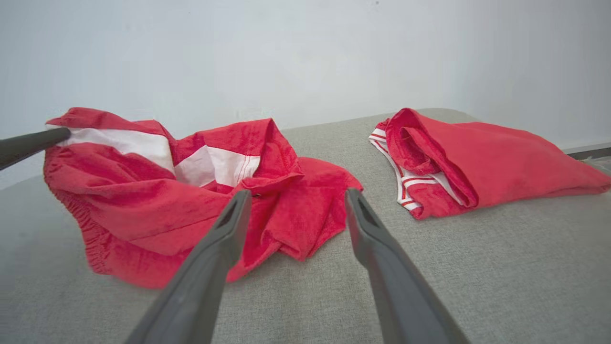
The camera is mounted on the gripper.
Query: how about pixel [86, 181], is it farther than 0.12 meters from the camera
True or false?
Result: true
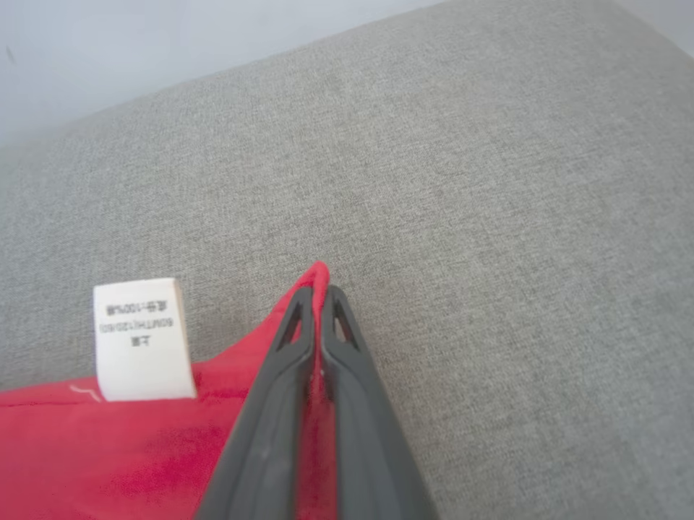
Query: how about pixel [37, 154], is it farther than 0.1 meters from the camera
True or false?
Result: true
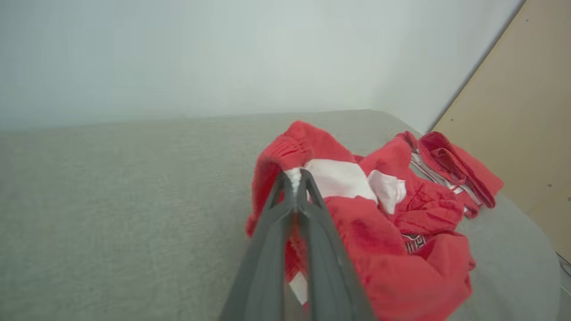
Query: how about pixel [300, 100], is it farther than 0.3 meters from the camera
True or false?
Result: true
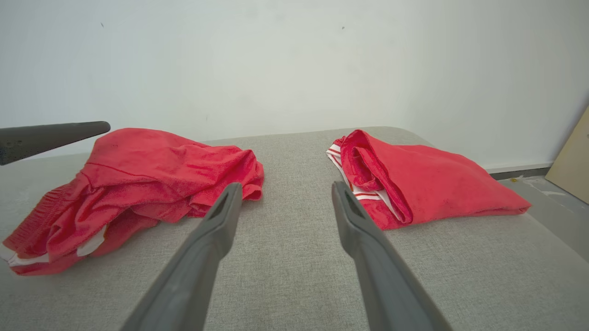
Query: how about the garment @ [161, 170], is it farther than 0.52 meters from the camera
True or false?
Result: false
